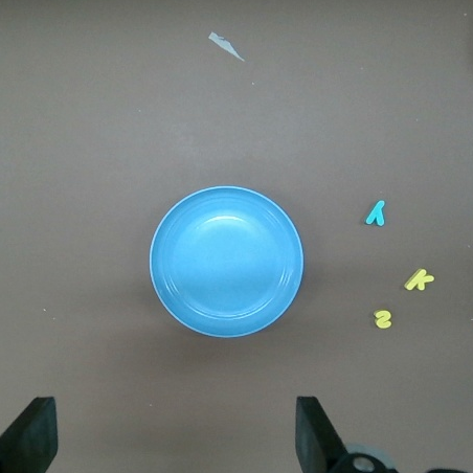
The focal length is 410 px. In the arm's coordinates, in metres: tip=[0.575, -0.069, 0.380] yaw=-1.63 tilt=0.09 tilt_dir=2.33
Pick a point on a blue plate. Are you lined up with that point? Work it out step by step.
Blue plate: pixel (226, 263)
Going straight down, the gripper lands at: (213, 254)
Offset right in the picture: about 0.017 m
Offset up in the picture: about -0.012 m
Picture right, in the arm's axes = (cos(yaw), sin(yaw)) = (cos(-1.63), sin(-1.63)) = (-0.059, -0.998)
Picture up, in the arm's axes = (-sin(yaw), cos(yaw)) = (0.998, -0.059)
Move = offset right * picture right + offset up * picture up = 0.017 * (-0.059, -0.998) + (-0.012) * (0.998, -0.059) = (-0.013, -0.016) m
New position = tip + move = (0.575, -0.069) + (-0.013, -0.016) = (0.562, -0.085) m
Length of the move = sqrt((-0.013)^2 + (-0.016)^2) = 0.021 m
Lined up (within 0.02 m)? 0.021 >= 0.02, so no
